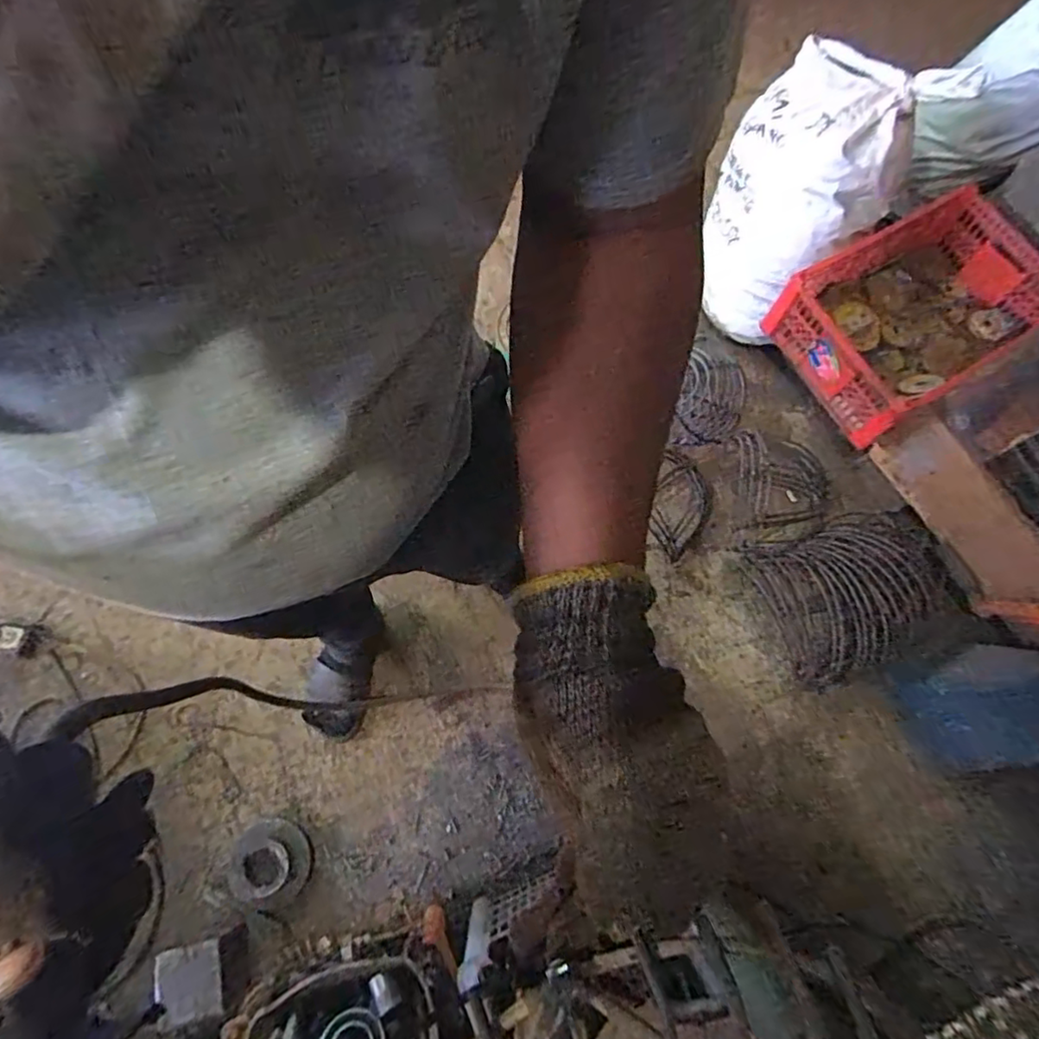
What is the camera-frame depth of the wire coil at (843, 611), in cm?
115.5
